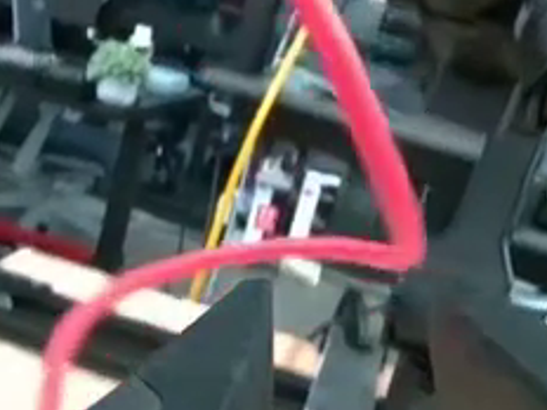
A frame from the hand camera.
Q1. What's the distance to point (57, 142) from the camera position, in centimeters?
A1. That's 302.3 centimeters.

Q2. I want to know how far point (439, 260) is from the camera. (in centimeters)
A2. Somewhere near 53.1 centimeters.

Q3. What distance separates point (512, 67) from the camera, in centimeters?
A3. It's about 28.6 centimeters away.

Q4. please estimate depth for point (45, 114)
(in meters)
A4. Maybe 2.898 meters.

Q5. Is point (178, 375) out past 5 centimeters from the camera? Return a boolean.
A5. true

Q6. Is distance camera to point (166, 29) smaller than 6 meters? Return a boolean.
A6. true

